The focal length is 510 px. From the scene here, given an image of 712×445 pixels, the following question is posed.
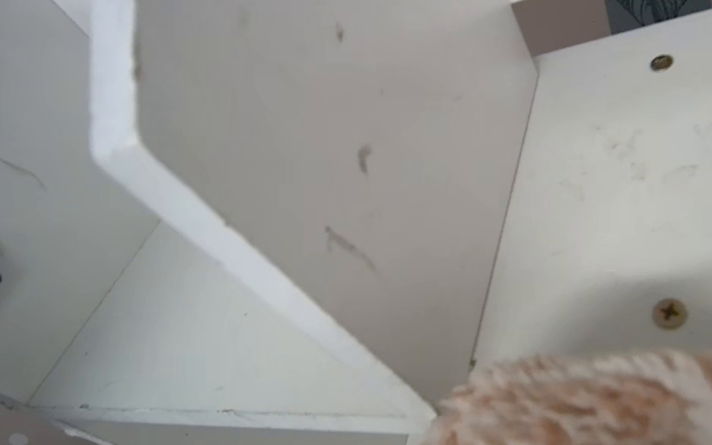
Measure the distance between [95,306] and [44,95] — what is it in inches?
3.28

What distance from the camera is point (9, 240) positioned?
0.241m

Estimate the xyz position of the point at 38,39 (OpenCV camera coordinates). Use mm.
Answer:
(-121, -68, 252)

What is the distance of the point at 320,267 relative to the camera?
0.104m

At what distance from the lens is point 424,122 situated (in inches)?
5.30

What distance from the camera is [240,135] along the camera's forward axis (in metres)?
0.096

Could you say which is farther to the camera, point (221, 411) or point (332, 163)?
point (221, 411)

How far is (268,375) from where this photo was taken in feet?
0.566

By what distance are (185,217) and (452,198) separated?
7.2cm

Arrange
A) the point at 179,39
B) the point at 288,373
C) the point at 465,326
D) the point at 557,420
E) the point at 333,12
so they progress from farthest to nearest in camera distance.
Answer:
the point at 288,373
the point at 465,326
the point at 333,12
the point at 179,39
the point at 557,420

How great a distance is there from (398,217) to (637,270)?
0.065 meters

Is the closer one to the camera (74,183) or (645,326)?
(645,326)

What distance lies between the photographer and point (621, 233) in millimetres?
133

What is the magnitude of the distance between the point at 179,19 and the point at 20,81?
18.3 centimetres

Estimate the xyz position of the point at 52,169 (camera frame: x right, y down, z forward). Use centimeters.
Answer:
(-11.7, -1.9, 25.2)

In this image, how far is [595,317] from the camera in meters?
0.122

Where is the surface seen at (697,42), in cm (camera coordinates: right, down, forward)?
(12.1, -6.1, 16.1)

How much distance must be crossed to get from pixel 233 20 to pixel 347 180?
0.109 ft

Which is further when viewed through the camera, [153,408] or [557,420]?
[153,408]

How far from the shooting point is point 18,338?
0.244 m

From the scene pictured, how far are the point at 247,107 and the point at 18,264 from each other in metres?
0.186

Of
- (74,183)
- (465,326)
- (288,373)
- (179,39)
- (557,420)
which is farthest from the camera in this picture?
(74,183)

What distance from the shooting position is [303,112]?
106 millimetres
